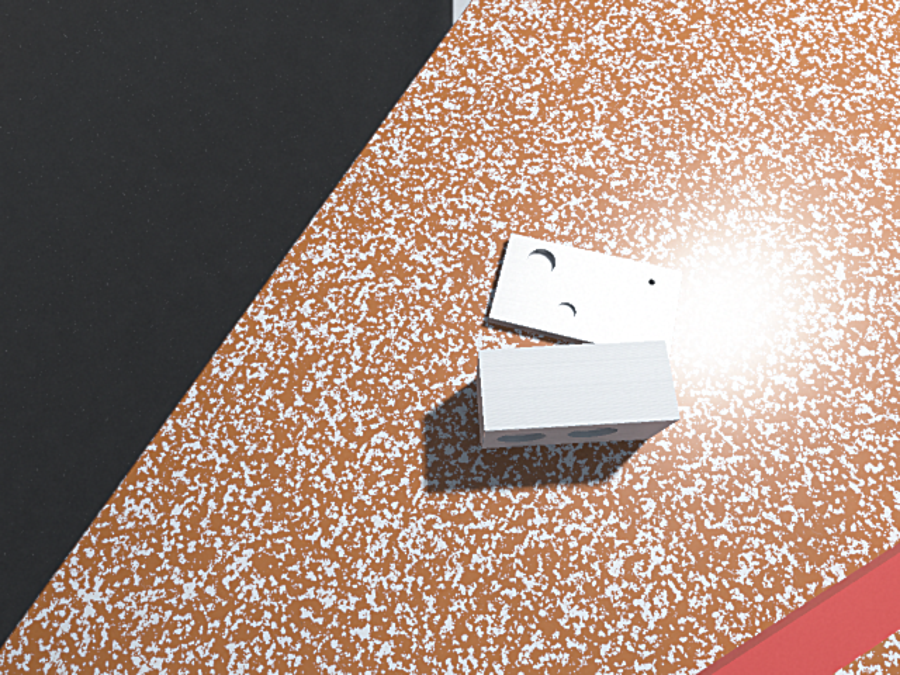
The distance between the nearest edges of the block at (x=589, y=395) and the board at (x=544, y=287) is 8 millimetres.
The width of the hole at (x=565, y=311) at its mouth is 16 millimetres.
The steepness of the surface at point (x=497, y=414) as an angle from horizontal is 0 degrees.
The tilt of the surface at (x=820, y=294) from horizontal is 0 degrees.
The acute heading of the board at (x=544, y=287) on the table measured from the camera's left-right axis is 15 degrees.
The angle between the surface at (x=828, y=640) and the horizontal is 0 degrees.
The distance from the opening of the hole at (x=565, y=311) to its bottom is 4 millimetres.
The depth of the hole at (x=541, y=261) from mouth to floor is 6 millimetres.
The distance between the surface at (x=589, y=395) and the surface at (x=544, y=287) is 113 millimetres.
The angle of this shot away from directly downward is 20 degrees.
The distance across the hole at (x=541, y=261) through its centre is 22 millimetres.
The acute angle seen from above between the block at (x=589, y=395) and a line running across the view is 3 degrees.
